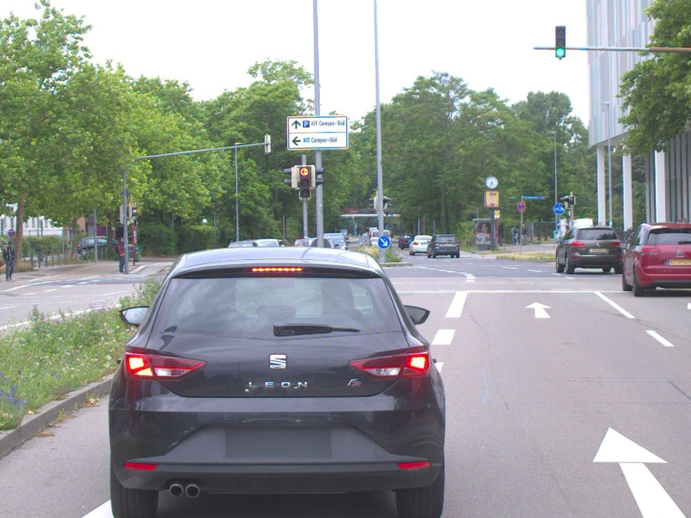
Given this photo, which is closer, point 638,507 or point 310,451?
point 310,451

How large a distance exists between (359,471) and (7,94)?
70303 millimetres

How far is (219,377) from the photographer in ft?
24.9

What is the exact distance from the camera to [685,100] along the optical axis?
168 ft

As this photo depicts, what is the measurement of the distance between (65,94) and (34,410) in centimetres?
6602

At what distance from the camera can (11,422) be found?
38.3 feet

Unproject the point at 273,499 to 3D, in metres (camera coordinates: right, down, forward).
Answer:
(-0.33, 1.09, 7.54)

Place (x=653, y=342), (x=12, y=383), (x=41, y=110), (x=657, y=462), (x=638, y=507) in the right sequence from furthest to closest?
(x=41, y=110)
(x=653, y=342)
(x=12, y=383)
(x=657, y=462)
(x=638, y=507)

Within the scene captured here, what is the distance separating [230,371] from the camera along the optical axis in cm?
752

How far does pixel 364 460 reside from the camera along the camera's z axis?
24.7 ft

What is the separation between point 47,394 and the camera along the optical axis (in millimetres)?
13803

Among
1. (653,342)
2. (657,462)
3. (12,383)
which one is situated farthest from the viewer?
(653,342)

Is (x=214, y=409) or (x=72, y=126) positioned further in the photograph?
(x=72, y=126)

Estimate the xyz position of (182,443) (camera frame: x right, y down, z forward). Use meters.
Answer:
(-0.74, 0.84, 7.50)

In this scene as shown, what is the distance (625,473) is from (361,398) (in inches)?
148

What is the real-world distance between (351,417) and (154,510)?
101 centimetres

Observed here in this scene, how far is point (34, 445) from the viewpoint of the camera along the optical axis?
1191 centimetres

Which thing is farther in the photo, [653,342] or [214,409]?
[653,342]

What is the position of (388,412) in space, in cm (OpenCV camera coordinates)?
(20, 71, 763)

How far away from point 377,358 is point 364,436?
0.36 metres

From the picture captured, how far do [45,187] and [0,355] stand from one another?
59820mm

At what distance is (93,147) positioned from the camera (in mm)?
74543

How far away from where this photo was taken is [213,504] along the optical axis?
757 cm
